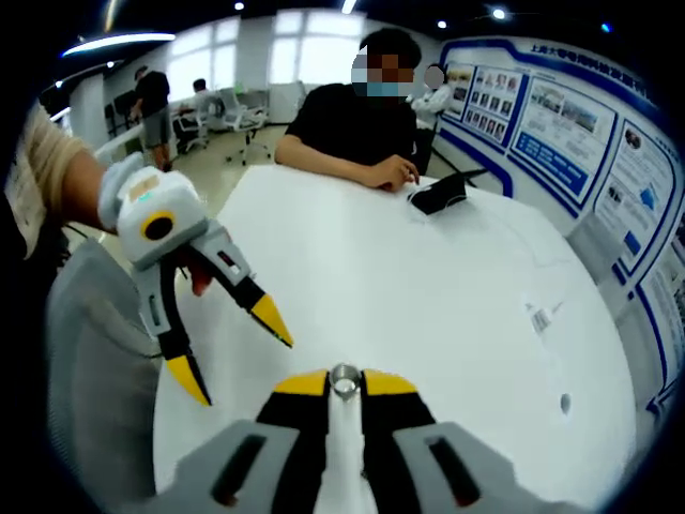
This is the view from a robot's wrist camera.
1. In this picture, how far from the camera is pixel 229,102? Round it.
1.79 m
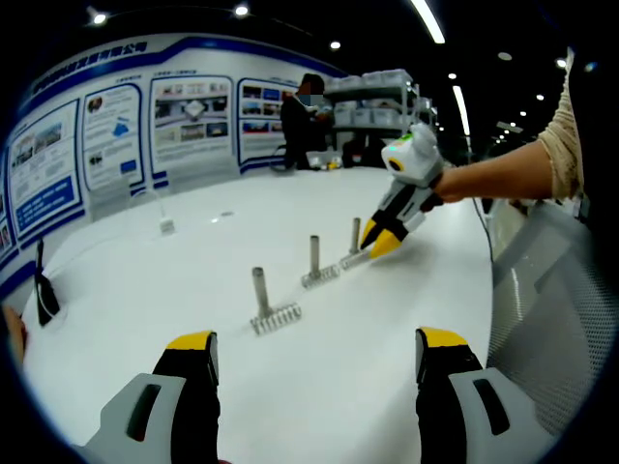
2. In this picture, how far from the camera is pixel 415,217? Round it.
0.25 m
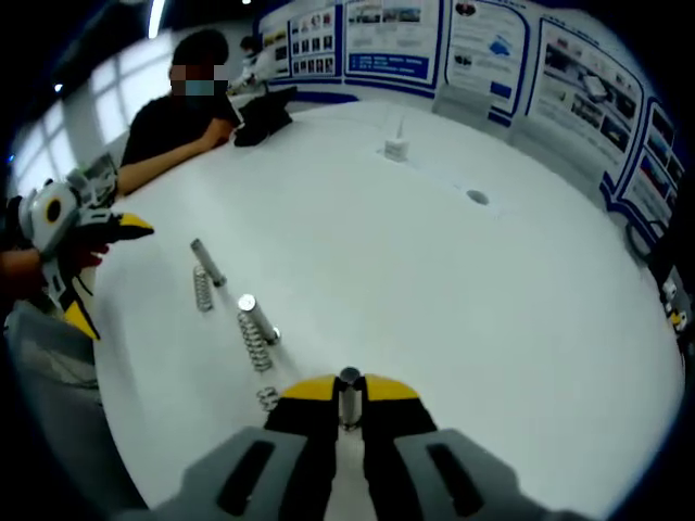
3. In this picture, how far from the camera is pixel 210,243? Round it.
0.24 m
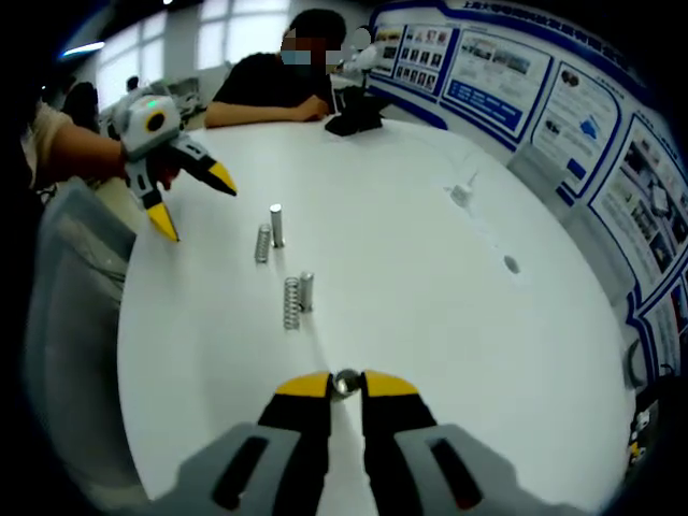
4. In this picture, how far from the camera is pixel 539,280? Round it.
0.32 m
